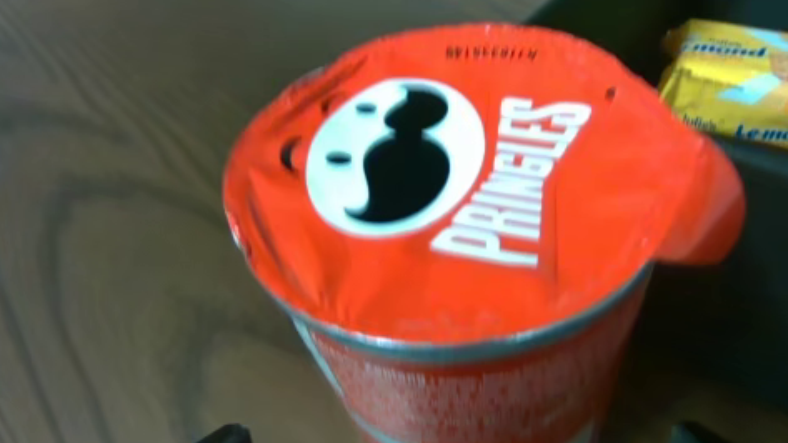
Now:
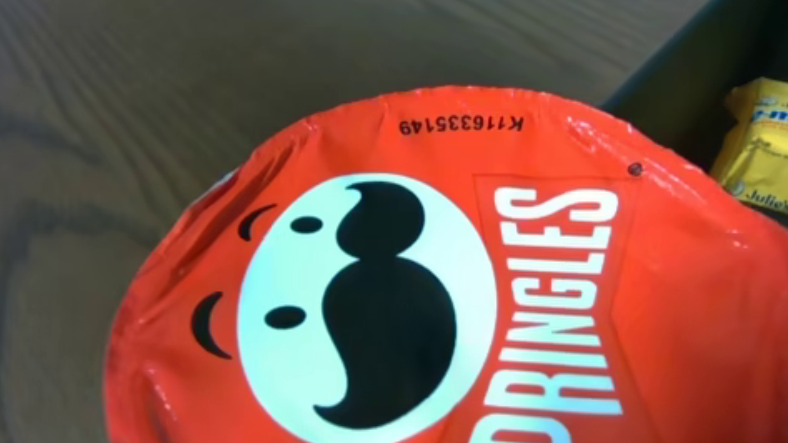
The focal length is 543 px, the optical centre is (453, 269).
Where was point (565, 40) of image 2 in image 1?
[527, 6]
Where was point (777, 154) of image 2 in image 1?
[698, 79]
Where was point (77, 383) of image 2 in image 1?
[121, 308]
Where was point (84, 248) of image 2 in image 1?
[116, 208]
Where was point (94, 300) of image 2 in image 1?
[129, 246]
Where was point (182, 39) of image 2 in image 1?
[185, 32]
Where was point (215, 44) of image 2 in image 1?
[215, 34]
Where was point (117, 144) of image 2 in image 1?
[136, 123]
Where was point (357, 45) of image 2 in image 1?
[340, 25]
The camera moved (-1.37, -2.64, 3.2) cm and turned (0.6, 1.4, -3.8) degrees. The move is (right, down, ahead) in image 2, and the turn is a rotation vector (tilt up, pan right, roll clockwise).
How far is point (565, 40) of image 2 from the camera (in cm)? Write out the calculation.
Match in image 1: (527, 6)
Lens distortion: small
Without the rotation = (527, 6) rotated by (-0.6, -1.4, 3.8) degrees = (530, 19)
Parallax in x = 530 − 565 = -35 px
Pixels from centre = 530 − 453 = 77 px
Depth = (focal length × move right − pixels from centre × move ahead) / parallax = (543 × (-1.37) − 77 × 3.2) / (-35) = (-743.91 − 246.4) / (-35) = -990.31 / (-35) = 28.3 cm
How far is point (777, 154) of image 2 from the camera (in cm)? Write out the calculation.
Match in image 1: (698, 79)
Lens distortion: small
Without the rotation = (698, 79) rotated by (-0.6, -1.4, 3.8) degrees = (693, 103)
Parallax in x = 693 − 777 = -84 px
Pixels from centre = 693 − 453 = 240 px
Depth = (focal length × move right − pixels from centre × move ahead) / parallax = (543 × (-1.37) − 240 × 3.2) / (-84) = (-743.91 − 768) / (-84) = -1511.91 / (-84) = 18.0 cm
